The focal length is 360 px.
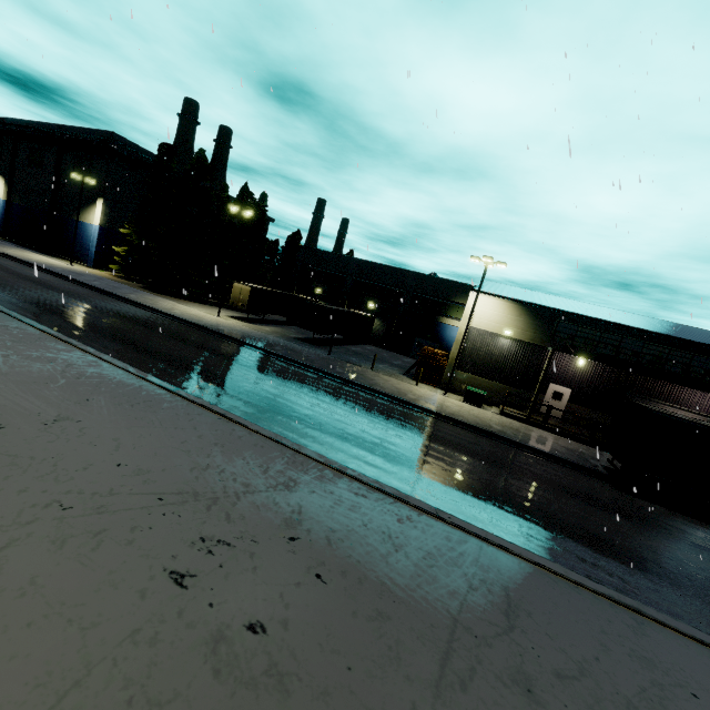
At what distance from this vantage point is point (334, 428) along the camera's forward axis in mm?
13859

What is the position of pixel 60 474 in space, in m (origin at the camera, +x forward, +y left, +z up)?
(0.97, 0.81, -0.33)

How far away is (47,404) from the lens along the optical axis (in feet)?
4.29

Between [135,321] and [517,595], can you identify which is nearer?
[517,595]

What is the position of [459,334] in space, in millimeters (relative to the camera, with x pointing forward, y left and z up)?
(27109, -8006, 1567)

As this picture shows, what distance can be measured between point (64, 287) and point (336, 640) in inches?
1378

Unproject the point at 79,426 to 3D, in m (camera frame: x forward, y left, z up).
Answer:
(1.22, 0.95, -0.25)

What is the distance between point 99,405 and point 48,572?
855mm

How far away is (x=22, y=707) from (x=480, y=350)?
28106 millimetres

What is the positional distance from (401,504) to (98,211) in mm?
54722

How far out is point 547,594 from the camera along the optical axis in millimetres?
1037

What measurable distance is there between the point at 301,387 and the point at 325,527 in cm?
1734

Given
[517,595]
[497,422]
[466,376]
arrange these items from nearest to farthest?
[517,595] → [497,422] → [466,376]

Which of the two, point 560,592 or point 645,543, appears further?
point 645,543

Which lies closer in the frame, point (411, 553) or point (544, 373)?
point (411, 553)

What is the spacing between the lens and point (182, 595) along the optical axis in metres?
0.73

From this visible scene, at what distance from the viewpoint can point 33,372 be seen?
154cm

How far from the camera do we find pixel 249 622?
71 cm

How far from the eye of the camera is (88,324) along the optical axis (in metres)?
18.9

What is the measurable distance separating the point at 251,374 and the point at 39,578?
18.0 m

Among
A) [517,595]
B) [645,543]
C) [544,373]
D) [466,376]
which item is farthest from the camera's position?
[466,376]

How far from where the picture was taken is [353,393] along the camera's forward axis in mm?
19891

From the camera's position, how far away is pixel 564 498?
1327cm
